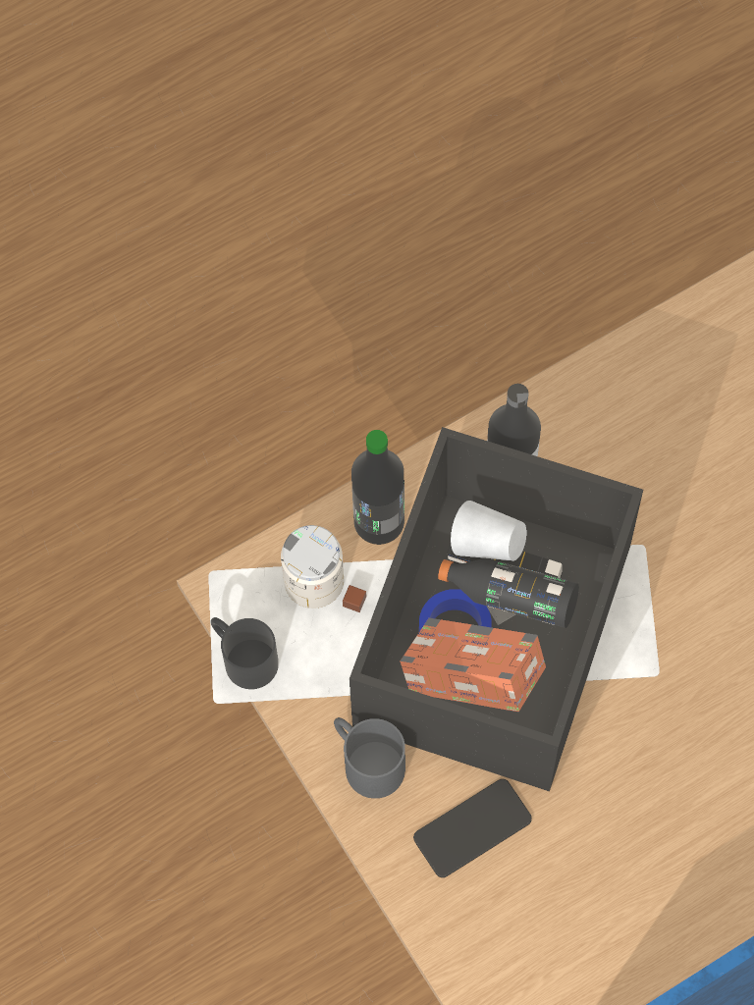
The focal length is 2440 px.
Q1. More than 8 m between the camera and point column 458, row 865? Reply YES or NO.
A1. NO

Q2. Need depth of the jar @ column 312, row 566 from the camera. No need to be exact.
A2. Maybe 3.5 m.

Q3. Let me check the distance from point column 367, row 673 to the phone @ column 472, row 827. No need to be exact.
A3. ~0.3 m

